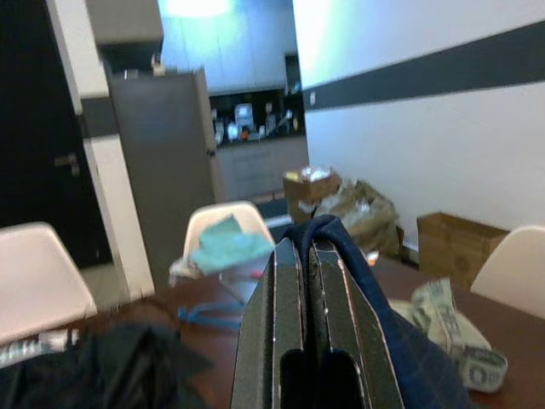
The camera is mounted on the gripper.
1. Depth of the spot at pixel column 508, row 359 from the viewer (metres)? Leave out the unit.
0.486
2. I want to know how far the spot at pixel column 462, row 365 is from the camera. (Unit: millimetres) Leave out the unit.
430
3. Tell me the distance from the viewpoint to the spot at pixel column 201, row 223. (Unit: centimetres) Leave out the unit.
123.9
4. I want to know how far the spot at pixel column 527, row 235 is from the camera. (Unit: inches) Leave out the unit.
31.4
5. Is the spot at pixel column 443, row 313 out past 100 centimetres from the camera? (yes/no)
No.
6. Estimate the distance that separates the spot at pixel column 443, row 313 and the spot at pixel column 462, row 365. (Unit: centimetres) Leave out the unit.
6.6
